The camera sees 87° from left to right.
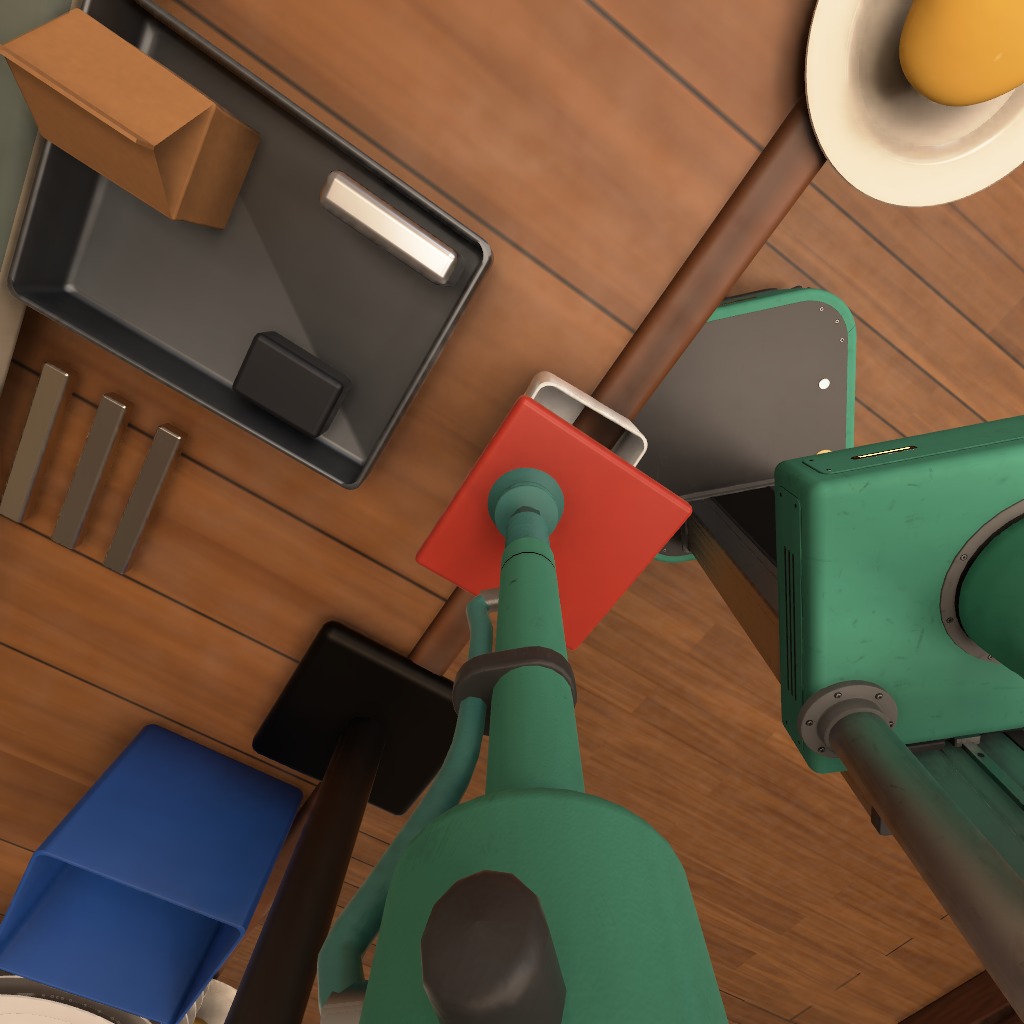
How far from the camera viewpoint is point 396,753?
21.02 inches

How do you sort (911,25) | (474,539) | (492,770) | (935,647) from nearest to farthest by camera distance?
(492,770) → (474,539) → (911,25) → (935,647)

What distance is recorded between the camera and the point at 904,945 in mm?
2173

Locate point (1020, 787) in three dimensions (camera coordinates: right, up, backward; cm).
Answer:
(45.3, -24.6, -47.8)

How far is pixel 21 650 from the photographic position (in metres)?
0.522

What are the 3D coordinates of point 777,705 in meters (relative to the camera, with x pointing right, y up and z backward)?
(0.854, -0.623, -1.726)

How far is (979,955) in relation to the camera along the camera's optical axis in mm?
337

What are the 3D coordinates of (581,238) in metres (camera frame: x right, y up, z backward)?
(0.050, 0.195, -0.383)

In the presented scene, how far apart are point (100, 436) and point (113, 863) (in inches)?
13.77

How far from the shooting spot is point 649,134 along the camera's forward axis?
0.359 m

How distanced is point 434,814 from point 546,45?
431 mm

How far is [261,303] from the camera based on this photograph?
39.7 centimetres

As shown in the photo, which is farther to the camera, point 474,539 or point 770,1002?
point 770,1002

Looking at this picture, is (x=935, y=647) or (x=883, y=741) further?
(x=935, y=647)

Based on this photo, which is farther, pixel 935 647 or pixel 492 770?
pixel 935 647

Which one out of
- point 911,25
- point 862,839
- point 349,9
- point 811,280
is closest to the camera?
point 911,25

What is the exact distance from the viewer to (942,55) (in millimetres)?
299

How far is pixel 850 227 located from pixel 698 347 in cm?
53.0

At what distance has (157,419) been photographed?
17.13 inches

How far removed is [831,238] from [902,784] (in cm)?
123.8

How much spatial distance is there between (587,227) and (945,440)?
1.158 ft

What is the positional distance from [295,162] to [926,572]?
58.4 centimetres

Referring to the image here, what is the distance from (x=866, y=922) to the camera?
212.2 cm
